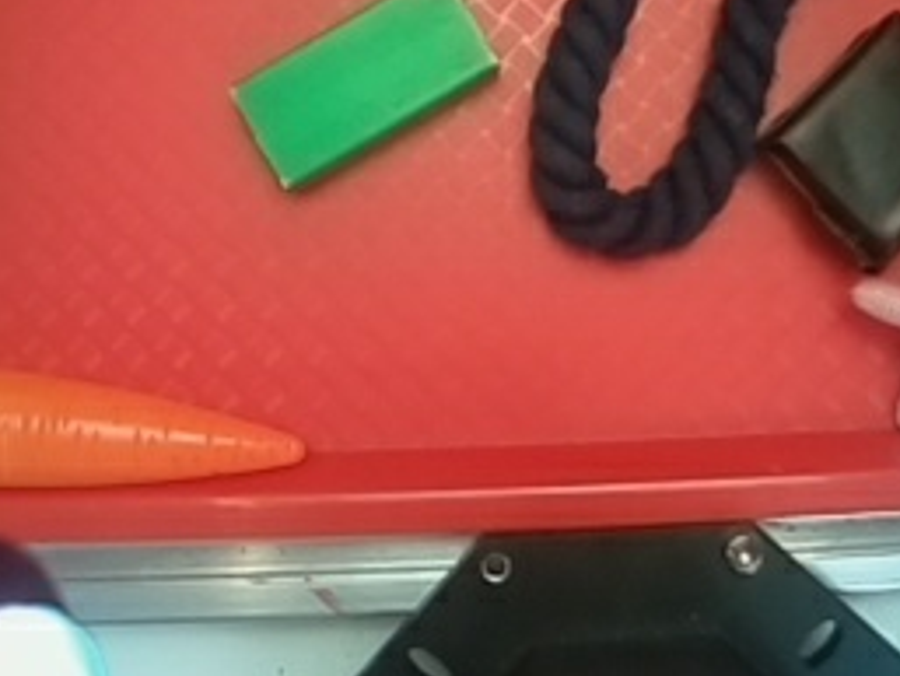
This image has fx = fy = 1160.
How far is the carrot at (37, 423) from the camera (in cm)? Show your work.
Real span: about 2.5 cm
Opposite edges: (33, 487), (41, 376)
Span in the image = sqrt((41 - 33)^2 + (487 - 376)^2) = 111 px
Distance = focal length * real span / span in the image = 1160 * 2.5 / 111 = 26.1 cm
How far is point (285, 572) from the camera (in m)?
0.271
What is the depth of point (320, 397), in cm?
27.5
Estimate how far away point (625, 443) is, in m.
0.274
